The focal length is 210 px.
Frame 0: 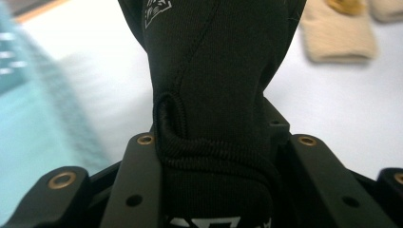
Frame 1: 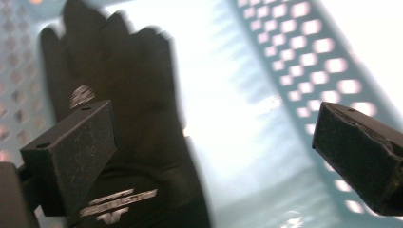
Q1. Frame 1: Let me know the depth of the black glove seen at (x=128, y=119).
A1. roughly 13.6 centimetres

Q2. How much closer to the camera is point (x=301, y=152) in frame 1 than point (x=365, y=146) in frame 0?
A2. 3.2 centimetres

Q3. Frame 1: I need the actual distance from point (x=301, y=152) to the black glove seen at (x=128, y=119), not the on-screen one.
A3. roughly 14.2 centimetres

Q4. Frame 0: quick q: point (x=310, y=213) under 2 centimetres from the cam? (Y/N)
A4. N

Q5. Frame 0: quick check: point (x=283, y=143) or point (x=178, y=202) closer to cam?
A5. point (x=178, y=202)

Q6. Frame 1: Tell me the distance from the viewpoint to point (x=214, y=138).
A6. roughly 17.2 centimetres

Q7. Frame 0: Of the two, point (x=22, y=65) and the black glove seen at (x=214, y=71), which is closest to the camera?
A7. the black glove seen at (x=214, y=71)

